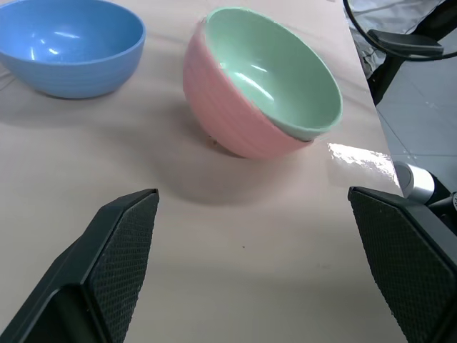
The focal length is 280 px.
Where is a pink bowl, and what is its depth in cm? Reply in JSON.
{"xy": [227, 116], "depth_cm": 19.0}
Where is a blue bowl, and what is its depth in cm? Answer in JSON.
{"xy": [75, 49], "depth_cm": 28.7}
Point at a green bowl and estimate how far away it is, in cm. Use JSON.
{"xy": [268, 63], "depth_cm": 27.9}
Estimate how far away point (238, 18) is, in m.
0.24
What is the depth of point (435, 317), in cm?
6.2
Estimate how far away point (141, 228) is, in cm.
8.4
